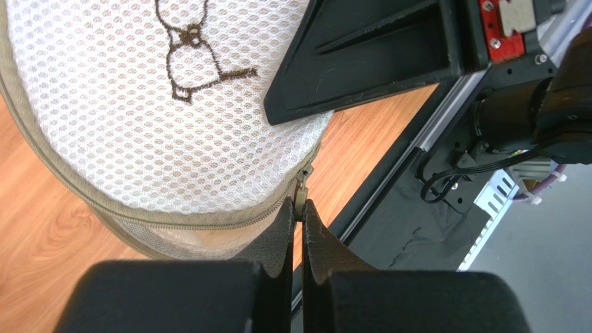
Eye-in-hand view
Question: depth check: point (102,80) vs point (242,229), which is farther
Answer: Point (242,229)

Question: What's the camera depth reading for point (376,264)?
Answer: 29.1 cm

Question: Please report the distance between the lens and point (109,124).
Answer: 12.4 cm

Question: am i right that point (31,70) is further from camera than point (309,249)
Return a boolean.
Answer: True

Question: From this vantage point, how far off is the bra seen at (208,239)?
Answer: 14.3 cm

Question: From the viewpoint of this shot, is point (95,86) under 5 cm away? Return a boolean.
Answer: False

